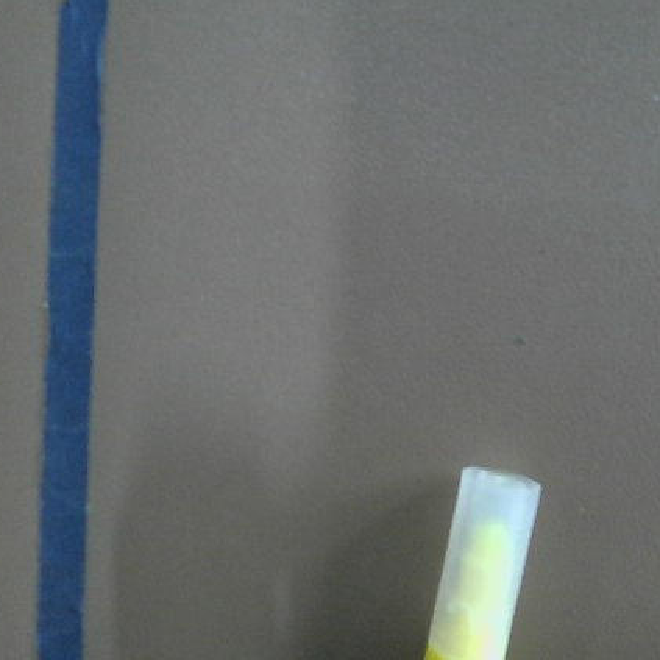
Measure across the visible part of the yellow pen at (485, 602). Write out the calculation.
Real span ≈ 1.5 cm
Endpoints: (438, 592), (513, 608)
Span in the image = √((513 − 438)² + (608 − 592)²) = 77 px
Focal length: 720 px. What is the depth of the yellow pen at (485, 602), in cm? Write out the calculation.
Depth = focal length × real span ÷ span in the image = 720 × 1.5 ÷ 77 = 14.0 cm
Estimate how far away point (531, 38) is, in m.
0.147
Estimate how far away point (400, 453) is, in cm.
15.1
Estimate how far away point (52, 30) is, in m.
0.148
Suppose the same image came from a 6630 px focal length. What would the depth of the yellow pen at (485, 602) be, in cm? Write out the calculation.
Depth = focal length × real span ÷ span in the image = 6630 × 1.5 ÷ 77 = 129.2 cm
